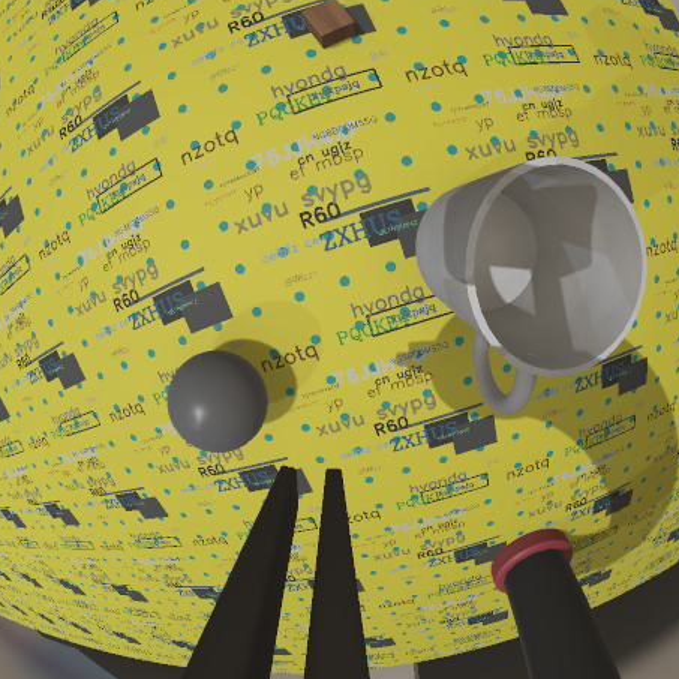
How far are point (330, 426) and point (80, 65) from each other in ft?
1.160

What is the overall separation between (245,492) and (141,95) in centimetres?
32.0

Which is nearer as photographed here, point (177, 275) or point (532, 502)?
point (177, 275)

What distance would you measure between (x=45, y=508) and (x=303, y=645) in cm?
38.4

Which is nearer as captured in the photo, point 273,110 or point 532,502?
point 273,110

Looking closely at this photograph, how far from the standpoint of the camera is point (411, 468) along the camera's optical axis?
266mm

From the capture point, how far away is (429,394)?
0.811 ft

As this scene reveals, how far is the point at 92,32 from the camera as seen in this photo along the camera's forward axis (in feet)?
0.556

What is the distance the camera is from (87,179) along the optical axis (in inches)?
8.21

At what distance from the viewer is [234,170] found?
20.8 cm

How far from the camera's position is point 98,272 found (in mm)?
229

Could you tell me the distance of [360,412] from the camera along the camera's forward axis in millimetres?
253

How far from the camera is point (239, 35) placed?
0.178 metres

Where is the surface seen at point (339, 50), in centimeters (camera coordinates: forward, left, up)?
(18.2, -0.1, 18.4)

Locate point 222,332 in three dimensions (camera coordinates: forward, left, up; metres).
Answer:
(0.240, 0.079, 0.006)

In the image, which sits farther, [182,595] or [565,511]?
[182,595]

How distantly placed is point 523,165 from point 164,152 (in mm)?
215

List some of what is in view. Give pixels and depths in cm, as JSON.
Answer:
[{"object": "block", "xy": [329, 23], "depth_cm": 16.1}, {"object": "mug", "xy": [535, 269], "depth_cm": 21.2}, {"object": "ball", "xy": [218, 400], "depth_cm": 18.9}]
